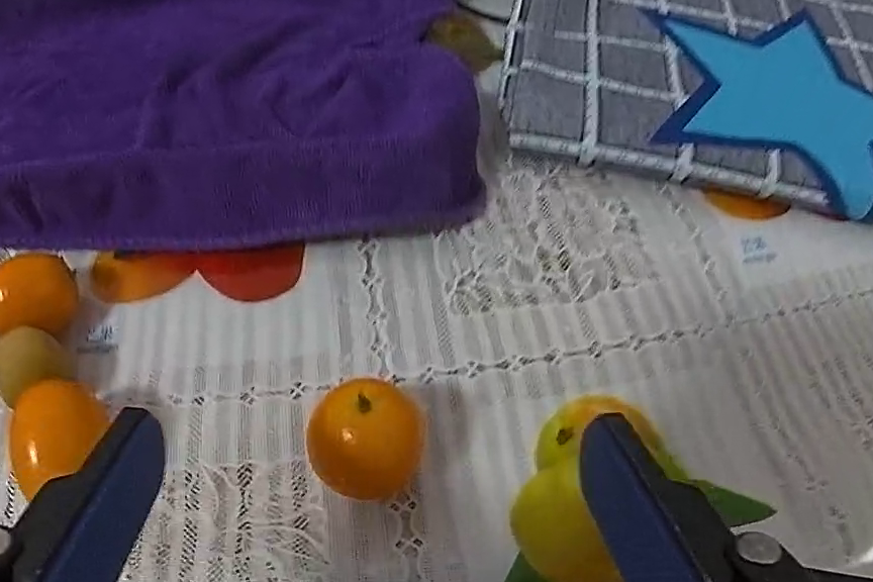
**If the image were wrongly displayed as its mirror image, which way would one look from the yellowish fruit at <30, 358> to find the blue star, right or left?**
left

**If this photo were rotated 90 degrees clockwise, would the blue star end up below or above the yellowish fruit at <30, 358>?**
below

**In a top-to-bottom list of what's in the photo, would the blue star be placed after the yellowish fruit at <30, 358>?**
no

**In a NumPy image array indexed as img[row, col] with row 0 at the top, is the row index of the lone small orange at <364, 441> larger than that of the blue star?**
yes

